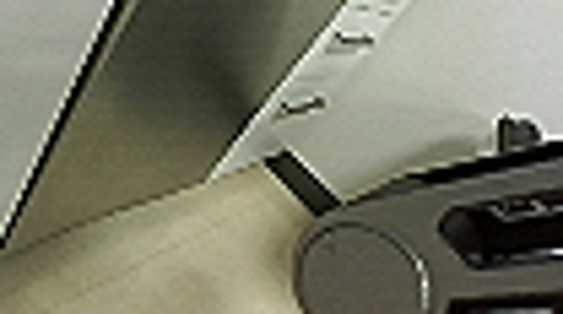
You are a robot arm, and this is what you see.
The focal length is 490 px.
Distance of point (403,240) from the lens?
(A) 0.12m
(B) 0.22m
(C) 0.72m
(D) 0.39m
D
Point (506,94) is how far from the camera?
(A) 0.44m
(B) 0.99m
(C) 1.48m
(D) 0.66m
C
what depth is point (208,246) at
(A) 1.34m
(B) 0.61m
A
Which of point (316,89) and point (289,175) is at the front, depth-wise?
(A) point (316,89)
(B) point (289,175)
A
Say the depth of point (295,138).
(A) 1.78m
(B) 0.84m
A
please estimate depth for point (403,46)
(A) 1.05m
(B) 1.56m
B
Distance between point (289,175) and point (506,94) please
(A) 0.14m
(B) 0.42m
(C) 0.74m
(D) 0.24m
C
